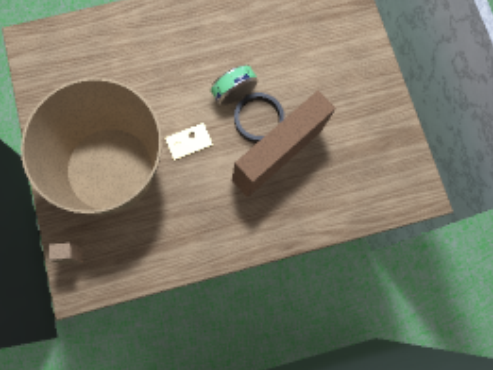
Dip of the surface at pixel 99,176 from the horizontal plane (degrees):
0
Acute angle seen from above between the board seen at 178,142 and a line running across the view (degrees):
23
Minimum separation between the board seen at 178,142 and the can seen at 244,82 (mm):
45
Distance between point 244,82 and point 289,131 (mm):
141
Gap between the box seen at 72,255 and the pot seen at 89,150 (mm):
51
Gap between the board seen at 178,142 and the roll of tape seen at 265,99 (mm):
52
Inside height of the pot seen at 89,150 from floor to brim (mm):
179
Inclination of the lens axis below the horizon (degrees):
78
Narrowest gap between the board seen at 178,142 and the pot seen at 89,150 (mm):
32
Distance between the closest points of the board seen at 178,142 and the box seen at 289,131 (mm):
71
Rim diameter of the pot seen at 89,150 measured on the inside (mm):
207
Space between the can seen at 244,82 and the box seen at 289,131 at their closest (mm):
98
